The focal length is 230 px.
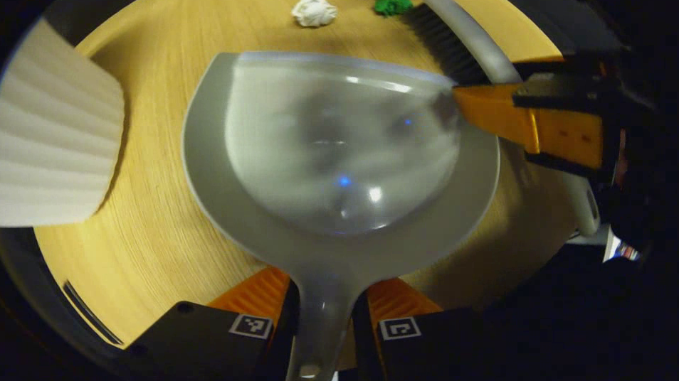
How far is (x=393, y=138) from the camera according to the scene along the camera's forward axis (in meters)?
0.15

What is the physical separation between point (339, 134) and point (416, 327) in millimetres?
138

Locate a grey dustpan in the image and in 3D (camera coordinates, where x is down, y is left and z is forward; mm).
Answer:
[338,143], at (-37, 1, 154)

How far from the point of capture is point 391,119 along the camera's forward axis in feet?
0.50

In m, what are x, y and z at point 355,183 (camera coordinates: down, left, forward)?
(-0.006, -0.011, 0.156)

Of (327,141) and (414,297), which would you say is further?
(327,141)

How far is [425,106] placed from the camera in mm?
150

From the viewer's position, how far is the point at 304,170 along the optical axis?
0.505 ft

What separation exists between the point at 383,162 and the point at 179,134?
0.533ft

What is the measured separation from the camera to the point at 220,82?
0.437ft

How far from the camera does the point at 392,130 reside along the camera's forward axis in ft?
0.51

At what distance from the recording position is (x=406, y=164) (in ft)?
0.51

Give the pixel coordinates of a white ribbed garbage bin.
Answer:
(46, 143)

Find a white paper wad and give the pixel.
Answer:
(314, 11)

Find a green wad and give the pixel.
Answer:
(392, 3)

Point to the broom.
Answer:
[466,38]

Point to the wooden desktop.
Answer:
[166,94]

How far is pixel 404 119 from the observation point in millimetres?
153

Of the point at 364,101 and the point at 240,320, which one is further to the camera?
the point at 364,101

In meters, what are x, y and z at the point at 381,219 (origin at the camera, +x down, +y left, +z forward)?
(0.023, -0.030, 0.159)

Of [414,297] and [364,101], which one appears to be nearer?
[414,297]

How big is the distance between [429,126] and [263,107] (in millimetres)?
124

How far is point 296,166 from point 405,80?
108mm
